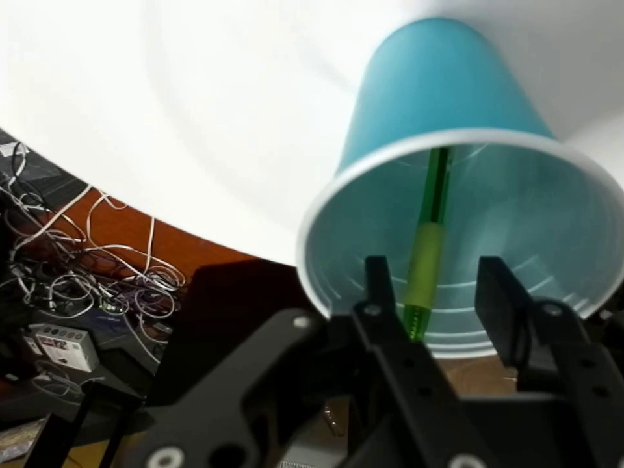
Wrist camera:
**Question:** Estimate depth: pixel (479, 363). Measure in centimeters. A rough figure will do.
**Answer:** 64

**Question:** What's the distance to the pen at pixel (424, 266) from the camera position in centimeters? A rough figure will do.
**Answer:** 17

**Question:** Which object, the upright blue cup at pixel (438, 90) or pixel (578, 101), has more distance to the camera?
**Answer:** pixel (578, 101)

